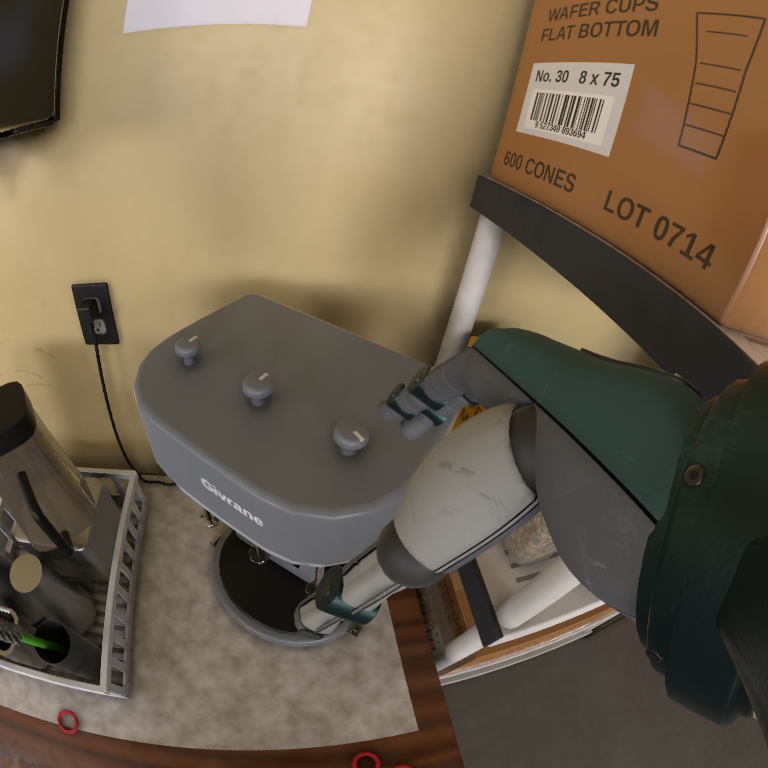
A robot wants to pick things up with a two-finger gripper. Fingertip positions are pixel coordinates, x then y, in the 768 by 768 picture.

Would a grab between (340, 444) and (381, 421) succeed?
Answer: No

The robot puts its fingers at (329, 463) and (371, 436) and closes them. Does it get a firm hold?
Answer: Yes

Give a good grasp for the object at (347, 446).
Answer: [[318, 441], [379, 452]]

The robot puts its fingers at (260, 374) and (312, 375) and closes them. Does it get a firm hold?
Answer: No

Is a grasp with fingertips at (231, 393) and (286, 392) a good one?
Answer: Yes

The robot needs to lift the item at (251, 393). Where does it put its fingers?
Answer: [[231, 399], [286, 396]]

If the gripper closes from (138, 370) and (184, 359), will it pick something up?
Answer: No

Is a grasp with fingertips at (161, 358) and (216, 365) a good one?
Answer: Yes

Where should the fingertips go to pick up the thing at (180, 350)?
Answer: [[166, 363], [213, 354]]

